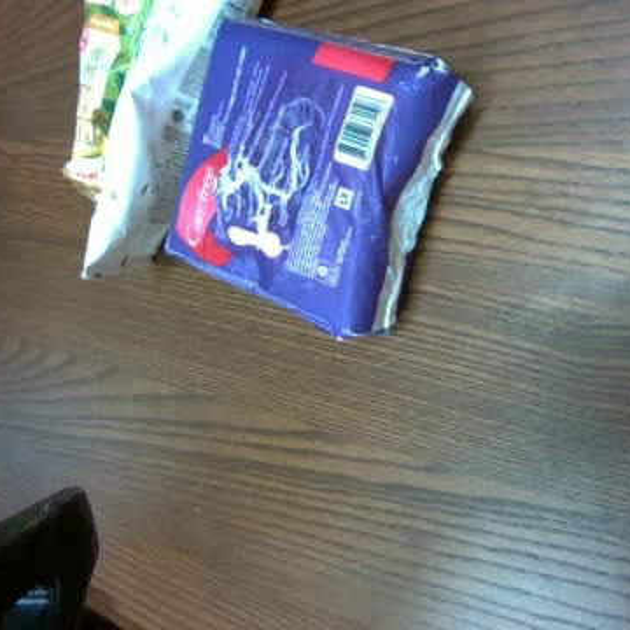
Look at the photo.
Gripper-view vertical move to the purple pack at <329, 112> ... up
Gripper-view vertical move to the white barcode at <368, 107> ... up
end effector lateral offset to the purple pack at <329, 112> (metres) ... 0.017 left
